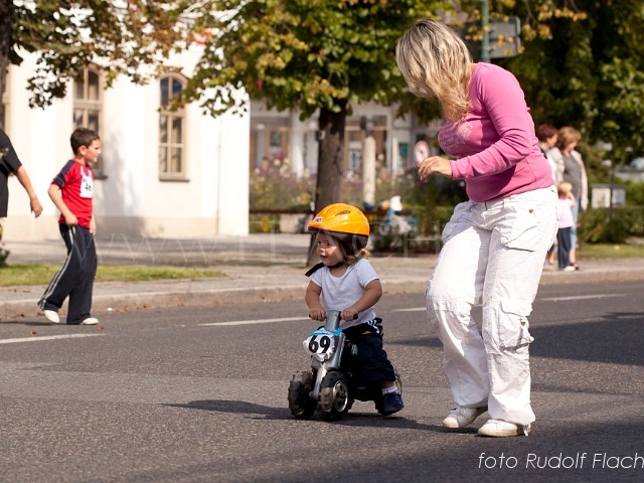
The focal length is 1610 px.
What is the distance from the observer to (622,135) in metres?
28.3

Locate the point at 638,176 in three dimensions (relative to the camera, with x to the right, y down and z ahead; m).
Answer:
(12.29, -2.52, 62.41)

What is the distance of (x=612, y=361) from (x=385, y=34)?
36.0ft

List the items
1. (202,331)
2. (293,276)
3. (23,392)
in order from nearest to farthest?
(23,392), (202,331), (293,276)

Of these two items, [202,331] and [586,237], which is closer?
[202,331]

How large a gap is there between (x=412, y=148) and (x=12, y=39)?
54256 millimetres

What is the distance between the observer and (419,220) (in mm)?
27468

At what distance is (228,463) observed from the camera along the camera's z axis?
6290 mm

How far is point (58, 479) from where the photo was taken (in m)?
5.93

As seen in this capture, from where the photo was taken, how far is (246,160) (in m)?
35.6

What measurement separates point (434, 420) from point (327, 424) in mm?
526

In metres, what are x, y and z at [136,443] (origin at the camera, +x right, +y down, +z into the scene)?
(-0.79, 0.85, 6.79)

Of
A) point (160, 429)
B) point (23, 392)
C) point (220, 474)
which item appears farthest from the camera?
point (23, 392)

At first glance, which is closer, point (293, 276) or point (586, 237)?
point (293, 276)

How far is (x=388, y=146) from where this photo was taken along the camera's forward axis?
7365 cm

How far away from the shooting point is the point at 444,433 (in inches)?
281

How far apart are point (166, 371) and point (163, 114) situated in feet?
79.8

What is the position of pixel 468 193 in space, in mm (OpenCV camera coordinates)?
(650, -212, 7127)

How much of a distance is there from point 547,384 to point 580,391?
14.7 inches

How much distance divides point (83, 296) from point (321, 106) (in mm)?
8152

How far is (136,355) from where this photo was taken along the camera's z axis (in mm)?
10709

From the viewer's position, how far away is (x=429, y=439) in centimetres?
697

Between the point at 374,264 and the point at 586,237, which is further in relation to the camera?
the point at 586,237
